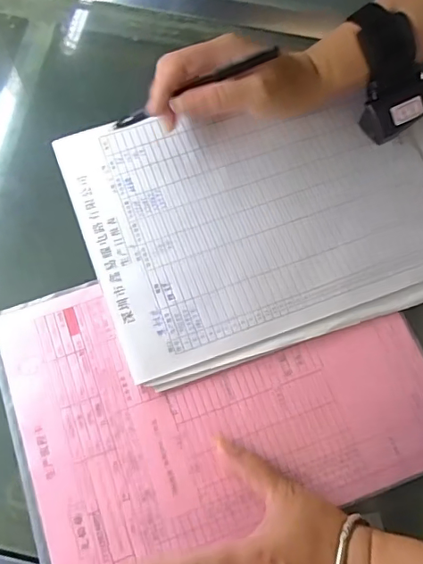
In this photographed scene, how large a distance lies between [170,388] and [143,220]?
0.437 feet

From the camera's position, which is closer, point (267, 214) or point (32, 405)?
point (32, 405)

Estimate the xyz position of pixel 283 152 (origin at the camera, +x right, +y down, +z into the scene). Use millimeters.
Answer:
(60, -111, 431)

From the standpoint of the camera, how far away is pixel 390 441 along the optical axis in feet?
1.242

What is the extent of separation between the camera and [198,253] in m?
0.400

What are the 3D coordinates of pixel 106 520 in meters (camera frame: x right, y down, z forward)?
(-0.072, 0.162, 0.351)

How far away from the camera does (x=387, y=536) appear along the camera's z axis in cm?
32.2

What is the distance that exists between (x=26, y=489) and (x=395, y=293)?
30.8 centimetres

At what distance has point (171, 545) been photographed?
1.144ft

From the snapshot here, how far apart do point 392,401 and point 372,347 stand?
0.041 m

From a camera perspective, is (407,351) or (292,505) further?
(407,351)

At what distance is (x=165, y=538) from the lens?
0.350 m

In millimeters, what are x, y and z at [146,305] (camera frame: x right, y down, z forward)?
(-50, 17, 385)

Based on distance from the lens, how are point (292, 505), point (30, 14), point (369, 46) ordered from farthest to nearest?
point (30, 14) → point (369, 46) → point (292, 505)

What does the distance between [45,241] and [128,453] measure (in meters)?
0.175

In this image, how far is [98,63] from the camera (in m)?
0.455

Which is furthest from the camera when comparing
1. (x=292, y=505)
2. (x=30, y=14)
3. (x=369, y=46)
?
(x=30, y=14)

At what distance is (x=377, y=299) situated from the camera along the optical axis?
0.399m

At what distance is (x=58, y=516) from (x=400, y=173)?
0.373 m

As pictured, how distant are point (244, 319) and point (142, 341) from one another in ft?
0.259

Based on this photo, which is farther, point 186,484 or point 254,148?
point 254,148

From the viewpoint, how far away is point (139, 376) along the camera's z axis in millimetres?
368

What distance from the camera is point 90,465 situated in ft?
1.181
